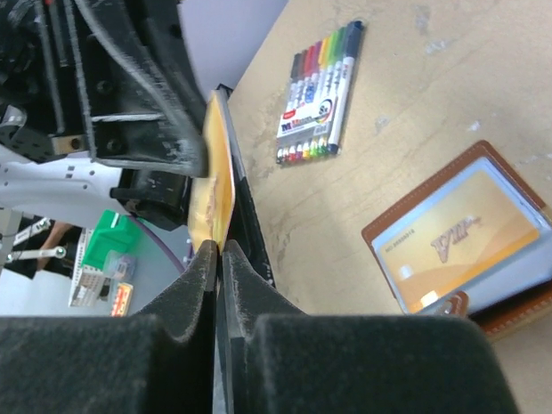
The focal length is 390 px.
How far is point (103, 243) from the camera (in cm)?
87.0
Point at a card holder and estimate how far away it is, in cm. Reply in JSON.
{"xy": [500, 316], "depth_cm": 20.2}
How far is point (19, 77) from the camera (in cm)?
25.3
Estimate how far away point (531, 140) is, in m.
0.219
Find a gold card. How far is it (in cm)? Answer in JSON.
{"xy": [469, 231], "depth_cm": 22.6}
